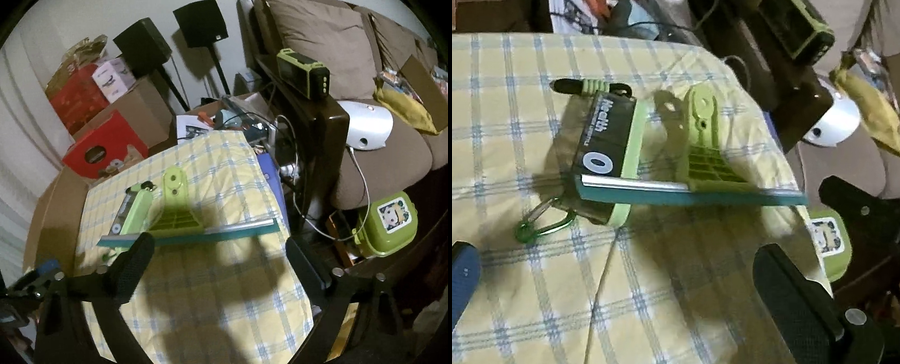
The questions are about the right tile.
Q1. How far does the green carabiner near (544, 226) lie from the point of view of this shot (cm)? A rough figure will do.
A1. about 19 cm

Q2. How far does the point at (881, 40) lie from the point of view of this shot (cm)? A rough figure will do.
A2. about 103 cm

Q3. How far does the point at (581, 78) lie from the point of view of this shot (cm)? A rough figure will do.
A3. about 25 cm

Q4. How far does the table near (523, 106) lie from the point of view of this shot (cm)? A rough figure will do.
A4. about 22 cm

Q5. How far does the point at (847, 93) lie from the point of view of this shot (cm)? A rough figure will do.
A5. about 92 cm

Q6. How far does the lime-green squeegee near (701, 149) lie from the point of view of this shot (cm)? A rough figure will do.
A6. about 27 cm

